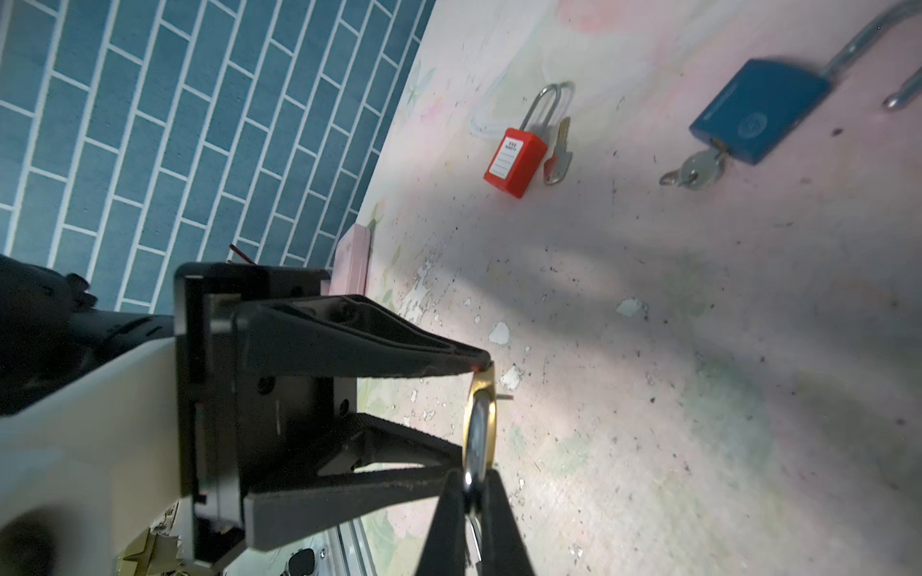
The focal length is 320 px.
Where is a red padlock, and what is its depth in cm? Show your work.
Position in the image: (516, 159)
Edges: (501, 189), (555, 84)
Size in pixels = sqrt((555 - 501)**2 + (189 - 84)**2) = 118 px
Real size ~ 10.0 cm
Distance from the camera = focal length * real size / size in pixels = 320 * 10.0 / 118 = 27.1 cm
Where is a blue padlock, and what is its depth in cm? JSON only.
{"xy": [773, 92], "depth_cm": 14.5}
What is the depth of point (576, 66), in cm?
26.6
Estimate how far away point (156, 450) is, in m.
0.097
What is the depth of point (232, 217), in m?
0.588
